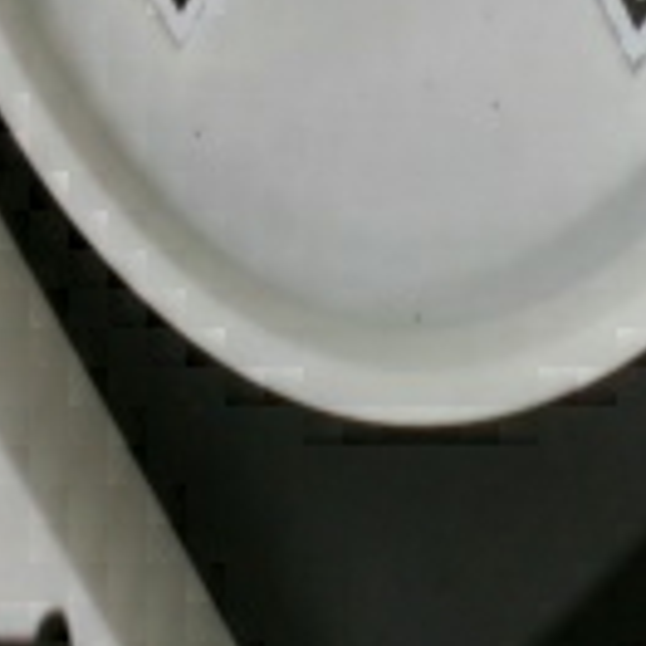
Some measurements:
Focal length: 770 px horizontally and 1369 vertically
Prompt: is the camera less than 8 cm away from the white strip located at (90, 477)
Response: No.

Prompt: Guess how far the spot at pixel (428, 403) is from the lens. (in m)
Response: 0.149 m.

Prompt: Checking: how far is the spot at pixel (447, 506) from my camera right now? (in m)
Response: 0.172 m.

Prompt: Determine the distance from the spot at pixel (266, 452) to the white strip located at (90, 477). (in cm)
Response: 3.7 cm.

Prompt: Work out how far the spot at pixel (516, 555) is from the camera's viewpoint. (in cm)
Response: 17.3 cm.

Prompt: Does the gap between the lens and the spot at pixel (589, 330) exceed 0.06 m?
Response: Yes.

